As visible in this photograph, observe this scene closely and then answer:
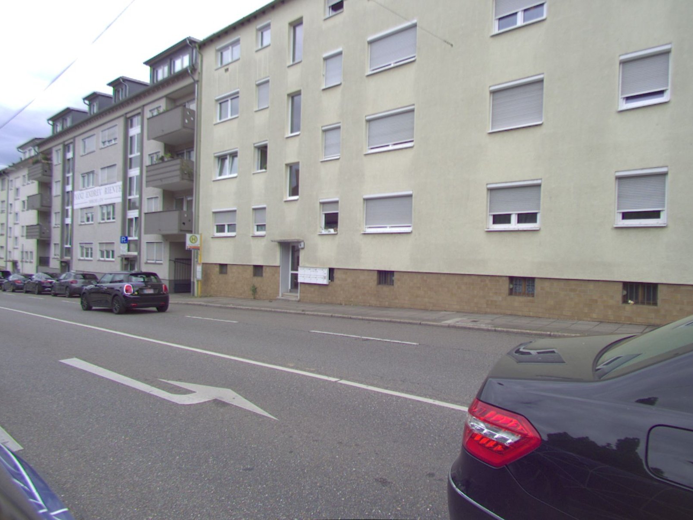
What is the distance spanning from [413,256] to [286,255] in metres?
6.90

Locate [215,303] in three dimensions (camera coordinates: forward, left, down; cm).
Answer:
(1990, 591, 193)

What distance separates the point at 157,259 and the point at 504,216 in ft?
72.0

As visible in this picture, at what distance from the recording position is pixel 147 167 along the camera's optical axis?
28465 mm

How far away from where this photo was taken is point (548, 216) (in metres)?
11.8

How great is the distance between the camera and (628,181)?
34.7ft

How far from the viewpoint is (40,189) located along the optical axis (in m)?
43.8

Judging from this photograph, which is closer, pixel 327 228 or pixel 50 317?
pixel 50 317

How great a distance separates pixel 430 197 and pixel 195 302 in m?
12.7

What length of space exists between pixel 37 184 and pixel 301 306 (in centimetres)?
4040

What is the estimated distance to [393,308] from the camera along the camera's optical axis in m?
15.3

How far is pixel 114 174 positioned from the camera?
105 ft

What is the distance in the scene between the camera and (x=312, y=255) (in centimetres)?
1802

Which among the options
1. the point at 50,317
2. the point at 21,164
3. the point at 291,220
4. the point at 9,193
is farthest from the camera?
the point at 9,193

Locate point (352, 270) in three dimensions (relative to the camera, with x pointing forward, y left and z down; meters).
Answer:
(16.56, -0.24, 0.39)

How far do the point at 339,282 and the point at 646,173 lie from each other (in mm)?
10561

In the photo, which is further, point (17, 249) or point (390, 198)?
point (17, 249)

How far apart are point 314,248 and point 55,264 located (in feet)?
109

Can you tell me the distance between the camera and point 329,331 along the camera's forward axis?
10402 millimetres

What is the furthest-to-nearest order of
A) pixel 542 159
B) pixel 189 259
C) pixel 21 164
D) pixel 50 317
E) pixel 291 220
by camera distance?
pixel 21 164
pixel 189 259
pixel 291 220
pixel 50 317
pixel 542 159

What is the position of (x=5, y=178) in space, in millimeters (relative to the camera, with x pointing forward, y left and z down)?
(52920, 40182, -9376)

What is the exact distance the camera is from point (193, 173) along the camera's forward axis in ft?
79.6

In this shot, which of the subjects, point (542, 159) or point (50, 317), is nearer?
point (542, 159)
